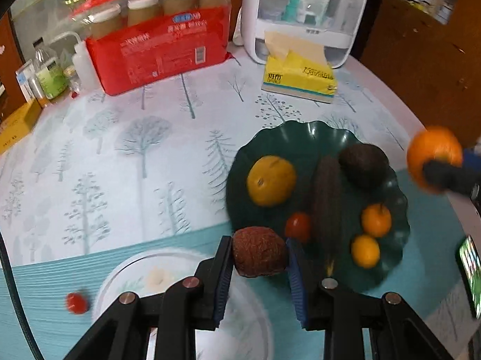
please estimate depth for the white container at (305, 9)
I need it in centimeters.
Looks like 32.8 cm.
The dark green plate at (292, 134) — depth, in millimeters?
It's 286 mm away.
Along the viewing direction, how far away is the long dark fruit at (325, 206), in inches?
Maybe 8.1 in.
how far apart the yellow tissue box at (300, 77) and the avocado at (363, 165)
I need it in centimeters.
Around 19.9 cm.
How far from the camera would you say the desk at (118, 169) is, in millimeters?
Maybe 256 mm.
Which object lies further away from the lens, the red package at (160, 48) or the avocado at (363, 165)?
Looks like the red package.
